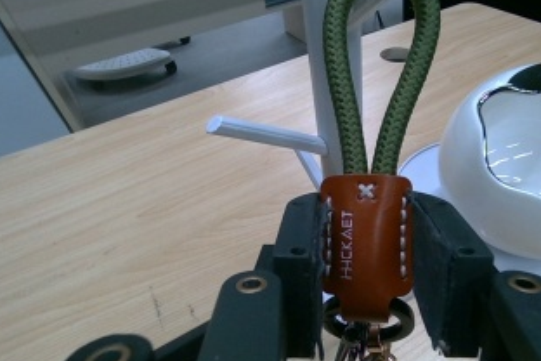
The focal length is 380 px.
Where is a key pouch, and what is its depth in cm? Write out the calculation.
Location: (366, 233)
Edges: (366, 174), (366, 320)
Span in the image = 320 - 174 = 146 px
True span ≈ 3.7 cm
Distance from the camera = focal length · true span / span in the image = 380 · 3.7 / 146 = 9.6 cm
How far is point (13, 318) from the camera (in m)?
0.260
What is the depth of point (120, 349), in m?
0.060
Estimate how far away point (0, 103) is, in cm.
115.6
